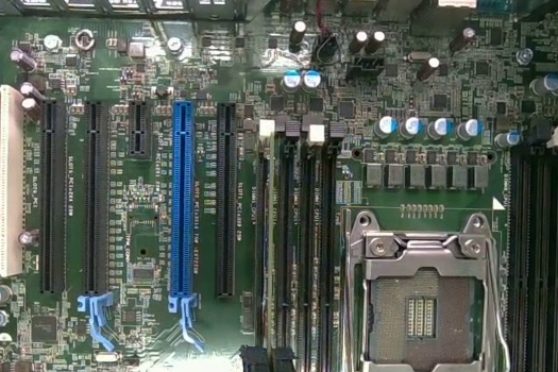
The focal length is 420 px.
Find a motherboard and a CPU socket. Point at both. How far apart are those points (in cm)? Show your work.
Motherboard: pixel (182, 193), depth ≈ 19.6 cm
CPU socket: pixel (423, 336), depth ≈ 20.2 cm
Difference in the image plane ≈ 13.5 cm
Depth difference = 20.2 − 19.6 = 0.6 cm
Total distance = √(difference in the image plane² + depth difference²) = √(13.5² + 0.6²) = 13.5 cm
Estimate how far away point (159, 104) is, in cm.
20.1
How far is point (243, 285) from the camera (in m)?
0.203
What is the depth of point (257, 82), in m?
0.202
